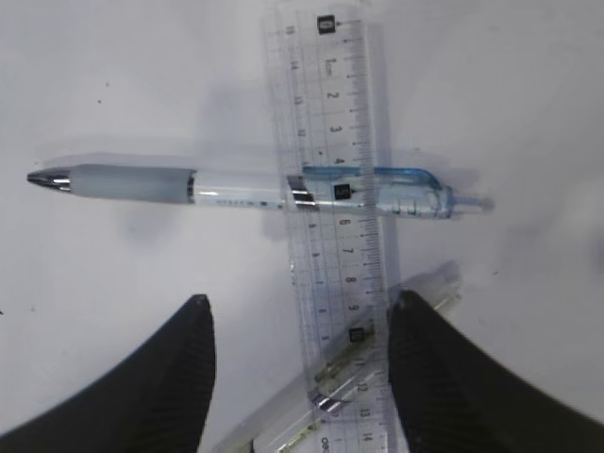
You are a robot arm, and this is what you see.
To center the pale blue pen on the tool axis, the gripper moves 0.036 m to the right and 0.016 m up.
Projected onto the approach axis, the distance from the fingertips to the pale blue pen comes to 0.038 m.
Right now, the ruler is 0.076 m from the gripper tips.
